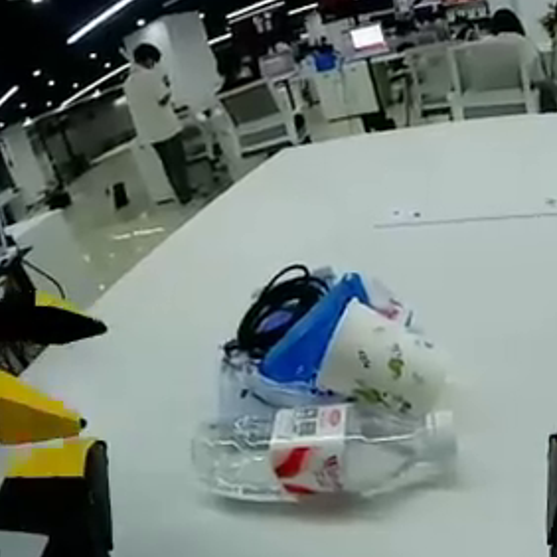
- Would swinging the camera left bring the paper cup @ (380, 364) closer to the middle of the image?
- no
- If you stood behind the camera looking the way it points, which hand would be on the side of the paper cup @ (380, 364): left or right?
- right
